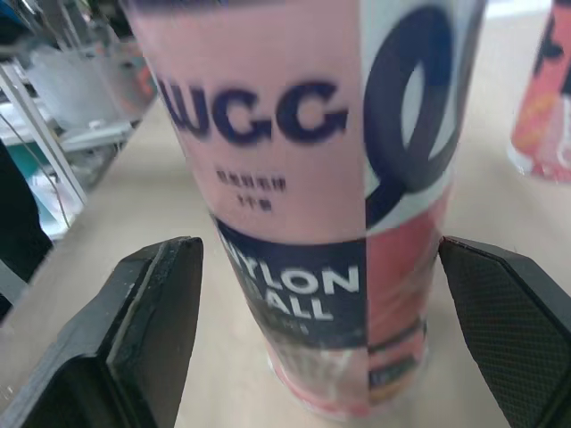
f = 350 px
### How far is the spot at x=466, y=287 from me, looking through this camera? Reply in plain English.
Around 0.085 meters.

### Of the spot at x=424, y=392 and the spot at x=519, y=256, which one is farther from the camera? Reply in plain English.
The spot at x=424, y=392 is the more distant one.

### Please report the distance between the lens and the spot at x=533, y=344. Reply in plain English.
I'd estimate 0.063 meters.

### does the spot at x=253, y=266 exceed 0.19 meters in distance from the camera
no

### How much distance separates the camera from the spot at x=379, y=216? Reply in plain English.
It's roughly 0.065 meters from the lens.

